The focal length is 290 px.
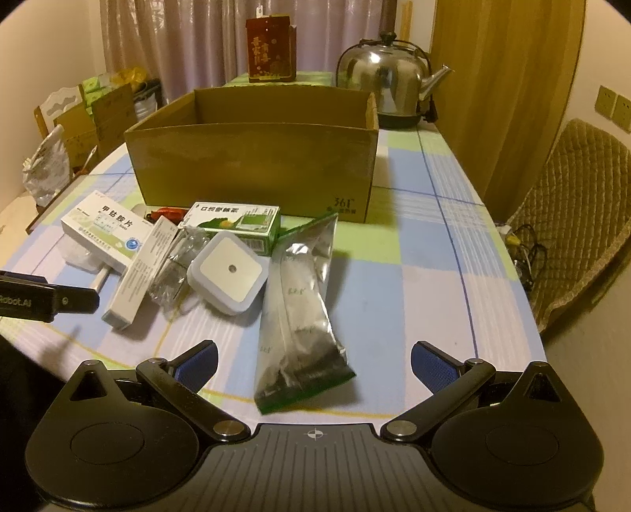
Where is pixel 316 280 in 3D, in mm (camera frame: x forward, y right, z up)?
(216, 1, -6)

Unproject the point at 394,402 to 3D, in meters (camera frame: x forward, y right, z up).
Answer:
(0.216, 0.064, -0.106)

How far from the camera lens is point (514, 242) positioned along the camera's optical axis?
0.760 meters

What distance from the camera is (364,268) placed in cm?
32.2

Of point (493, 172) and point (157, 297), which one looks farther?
point (493, 172)

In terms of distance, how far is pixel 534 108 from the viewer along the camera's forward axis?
628 millimetres

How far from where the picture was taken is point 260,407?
206 millimetres

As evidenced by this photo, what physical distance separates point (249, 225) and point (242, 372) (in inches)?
6.38

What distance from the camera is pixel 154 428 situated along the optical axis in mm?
51

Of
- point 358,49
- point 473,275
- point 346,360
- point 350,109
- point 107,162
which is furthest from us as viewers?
point 358,49

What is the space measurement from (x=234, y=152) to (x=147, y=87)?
1553 mm

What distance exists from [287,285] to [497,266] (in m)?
0.277

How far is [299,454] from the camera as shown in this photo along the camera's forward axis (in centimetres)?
4.9

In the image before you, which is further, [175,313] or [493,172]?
[493,172]

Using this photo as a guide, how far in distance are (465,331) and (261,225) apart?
0.794 ft

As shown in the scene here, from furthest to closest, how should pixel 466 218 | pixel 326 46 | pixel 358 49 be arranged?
pixel 326 46 → pixel 358 49 → pixel 466 218

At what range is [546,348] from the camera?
0.689 meters

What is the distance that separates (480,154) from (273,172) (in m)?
0.787

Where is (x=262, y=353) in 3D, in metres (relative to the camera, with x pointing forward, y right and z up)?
(0.220, -0.040, -0.063)

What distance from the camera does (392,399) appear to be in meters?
0.218

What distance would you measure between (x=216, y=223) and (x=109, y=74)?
1.553 metres

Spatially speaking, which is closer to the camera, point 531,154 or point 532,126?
point 532,126

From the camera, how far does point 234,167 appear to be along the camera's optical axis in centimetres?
33.6
